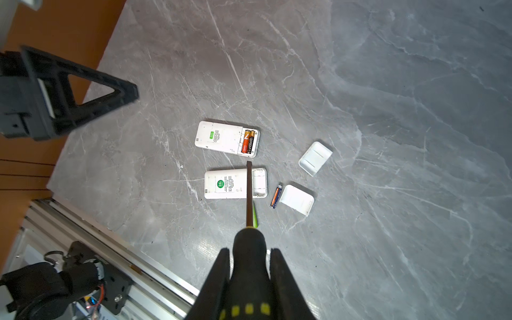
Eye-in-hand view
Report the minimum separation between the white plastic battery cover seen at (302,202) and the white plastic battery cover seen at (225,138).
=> 82 millimetres.
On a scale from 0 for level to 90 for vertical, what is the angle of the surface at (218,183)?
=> 1 deg.
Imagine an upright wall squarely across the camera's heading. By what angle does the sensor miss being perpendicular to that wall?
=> 15 deg.
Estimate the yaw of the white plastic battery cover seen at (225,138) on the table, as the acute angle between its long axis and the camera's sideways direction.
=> 12 deg.
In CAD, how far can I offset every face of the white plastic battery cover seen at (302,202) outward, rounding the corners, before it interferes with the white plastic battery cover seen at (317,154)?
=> 32 millimetres.
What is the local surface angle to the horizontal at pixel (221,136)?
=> 1 deg.
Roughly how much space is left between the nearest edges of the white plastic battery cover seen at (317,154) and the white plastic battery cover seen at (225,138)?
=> 87 millimetres.
